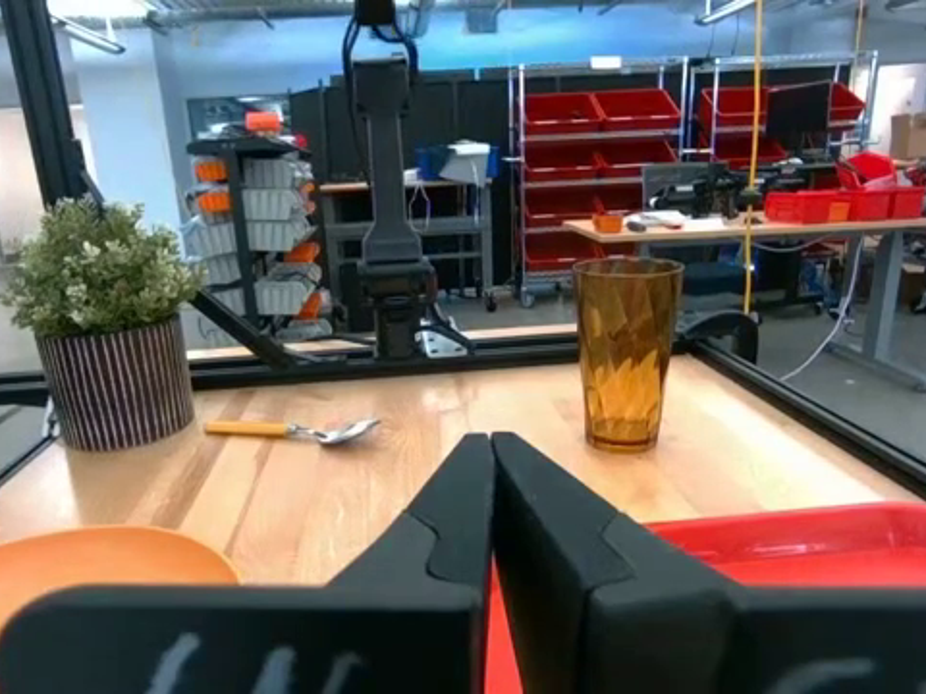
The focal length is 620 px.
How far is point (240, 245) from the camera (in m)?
2.596
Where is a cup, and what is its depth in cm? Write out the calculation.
Position in the image: (626, 288)
Edges: (627, 259), (627, 452)
Size in the image = 452 − 259 = 193 px
Real size ≈ 16.6 cm
Distance from the camera = focal length × real size ÷ size in the image = 620 × 16.6 ÷ 193 = 53.3 cm
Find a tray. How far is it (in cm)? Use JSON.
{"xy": [867, 546], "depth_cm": 38.0}
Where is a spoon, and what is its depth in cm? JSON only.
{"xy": [274, 430], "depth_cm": 60.2}
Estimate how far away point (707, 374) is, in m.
0.687
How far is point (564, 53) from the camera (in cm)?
464.3
